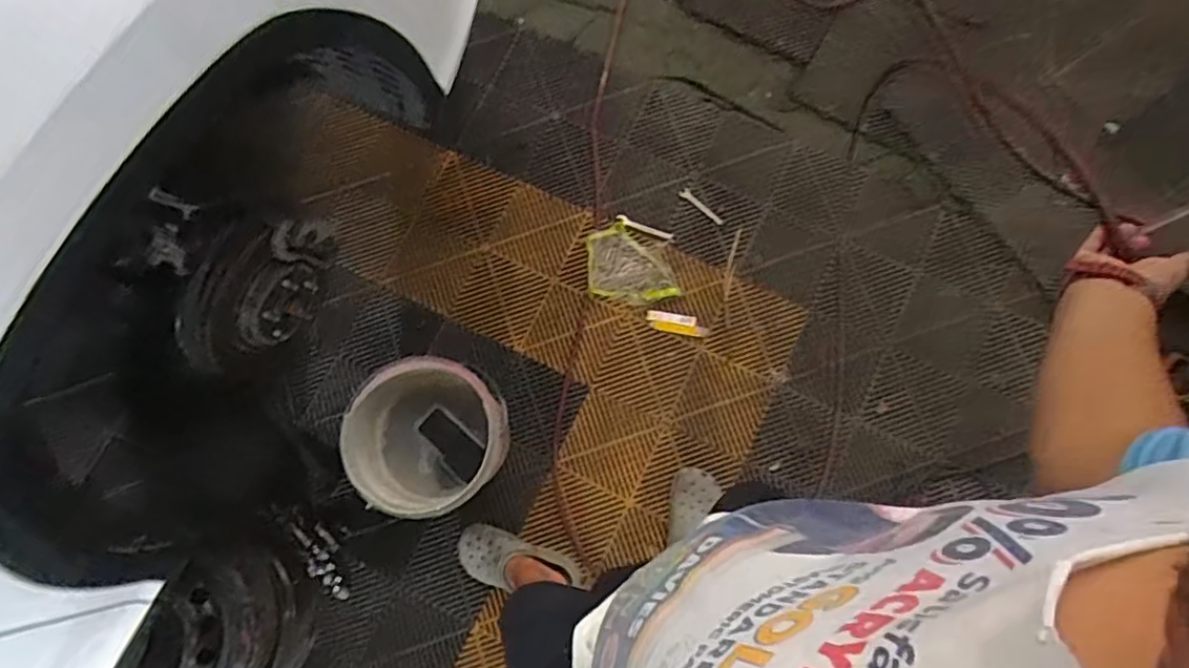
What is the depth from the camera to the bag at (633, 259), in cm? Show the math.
Edges: (587, 288), (681, 288)
True span across the line of sight: about 23.3 cm
Span in the image = 681 - 587 = 94 px
Focal length: about 640 px
Distance from the camera = focal length * true span / span in the image = 640 * 23.3 / 94 = 158.6 cm
